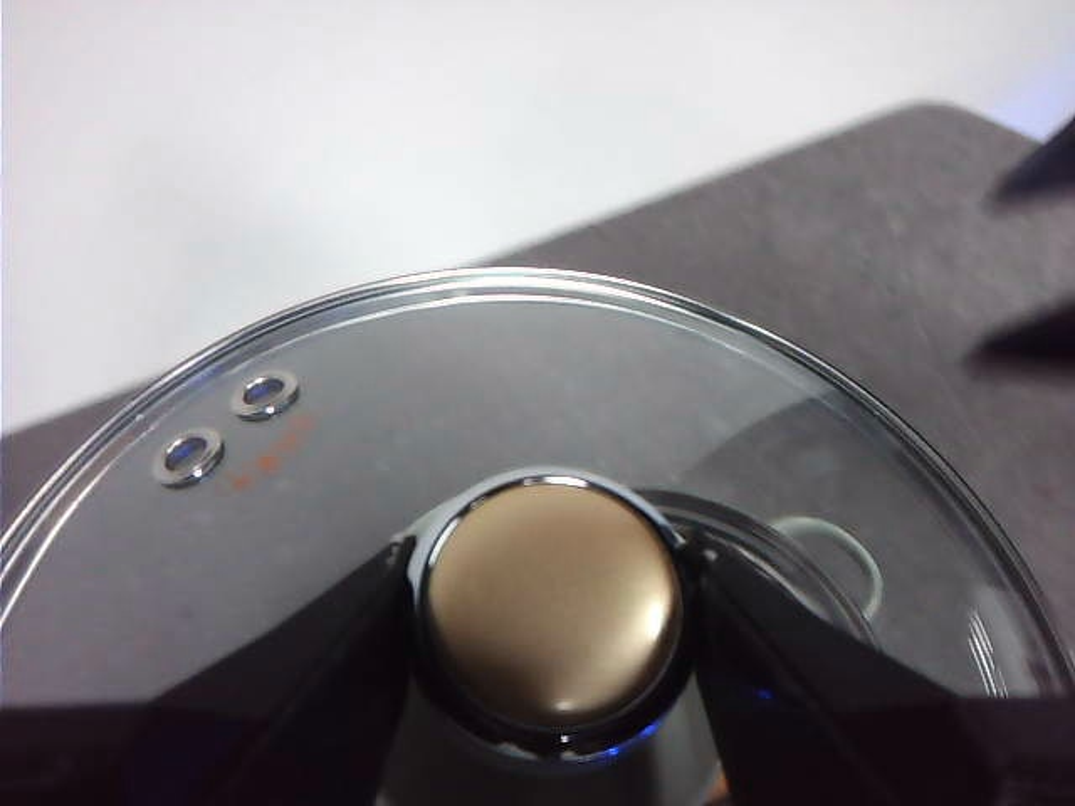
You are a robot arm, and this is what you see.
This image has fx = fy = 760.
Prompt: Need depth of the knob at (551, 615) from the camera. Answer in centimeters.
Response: 11.0

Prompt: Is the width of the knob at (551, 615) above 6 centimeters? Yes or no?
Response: No

